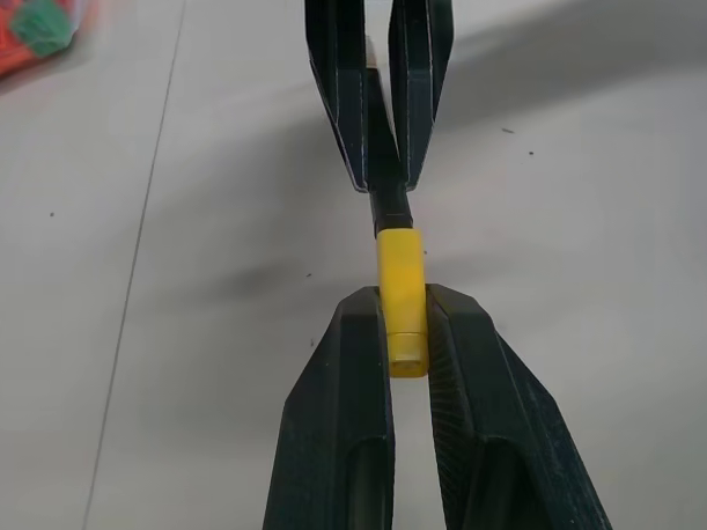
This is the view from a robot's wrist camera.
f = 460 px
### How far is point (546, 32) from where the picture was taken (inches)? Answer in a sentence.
Measured from the camera, point (546, 32) is 9.7 in away.

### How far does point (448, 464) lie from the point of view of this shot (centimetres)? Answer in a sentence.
In this image, the depth of point (448, 464) is roughly 7.3 cm.

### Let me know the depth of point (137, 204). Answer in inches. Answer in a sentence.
In camera coordinates, point (137, 204) has a depth of 11.0 in.

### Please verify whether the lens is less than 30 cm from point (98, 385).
Yes

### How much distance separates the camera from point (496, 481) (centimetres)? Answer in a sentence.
Along the camera's viewing axis, point (496, 481) is 6.1 cm out.

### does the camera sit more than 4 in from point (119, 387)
Yes

